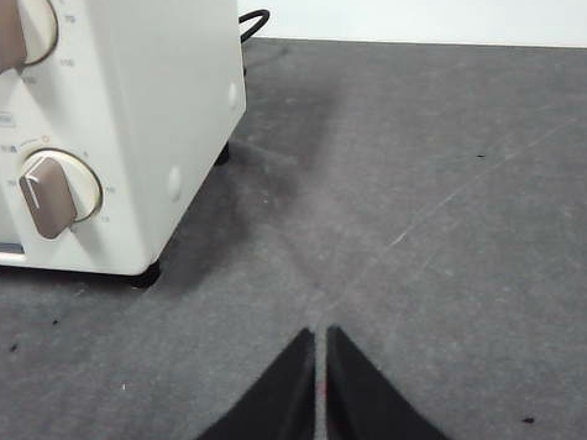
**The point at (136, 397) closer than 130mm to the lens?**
no

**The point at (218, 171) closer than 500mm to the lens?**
yes

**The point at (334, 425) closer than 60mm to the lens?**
no

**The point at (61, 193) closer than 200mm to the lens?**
no

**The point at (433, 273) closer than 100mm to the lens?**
no

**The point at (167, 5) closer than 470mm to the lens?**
yes

